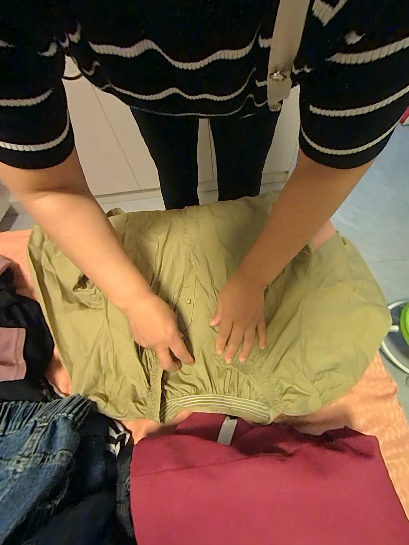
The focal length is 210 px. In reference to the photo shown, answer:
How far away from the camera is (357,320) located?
0.351 m

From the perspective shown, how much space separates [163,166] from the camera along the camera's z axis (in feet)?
2.148

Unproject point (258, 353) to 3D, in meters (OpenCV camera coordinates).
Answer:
(0.094, 0.144, 0.356)

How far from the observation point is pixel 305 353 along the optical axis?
1.102 ft

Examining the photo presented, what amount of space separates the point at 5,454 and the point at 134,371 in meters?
0.183

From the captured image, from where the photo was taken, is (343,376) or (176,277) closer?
(343,376)

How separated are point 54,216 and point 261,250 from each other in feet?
1.009

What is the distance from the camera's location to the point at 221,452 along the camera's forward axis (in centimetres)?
21.4

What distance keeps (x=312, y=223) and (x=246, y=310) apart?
17.3 centimetres

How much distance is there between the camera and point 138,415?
311 millimetres

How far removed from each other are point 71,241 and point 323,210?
36.0cm

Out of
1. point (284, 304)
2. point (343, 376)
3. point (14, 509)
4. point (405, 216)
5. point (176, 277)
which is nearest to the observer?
point (14, 509)

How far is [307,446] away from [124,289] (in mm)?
293

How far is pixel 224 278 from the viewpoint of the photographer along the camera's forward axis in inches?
16.40

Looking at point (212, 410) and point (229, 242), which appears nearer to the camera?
point (212, 410)

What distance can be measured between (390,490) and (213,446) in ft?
0.573

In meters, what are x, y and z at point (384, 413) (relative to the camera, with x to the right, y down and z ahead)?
(0.275, 0.215, 0.301)

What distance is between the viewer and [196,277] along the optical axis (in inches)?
16.94

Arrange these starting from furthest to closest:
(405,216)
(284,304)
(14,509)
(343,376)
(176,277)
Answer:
(405,216) > (176,277) > (284,304) > (343,376) > (14,509)

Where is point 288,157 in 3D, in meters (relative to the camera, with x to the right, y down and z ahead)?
(0.349, -0.476, 0.880)

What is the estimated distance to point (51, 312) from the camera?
417 mm

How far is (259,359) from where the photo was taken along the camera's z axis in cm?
34.6

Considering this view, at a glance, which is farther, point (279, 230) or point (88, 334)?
point (88, 334)
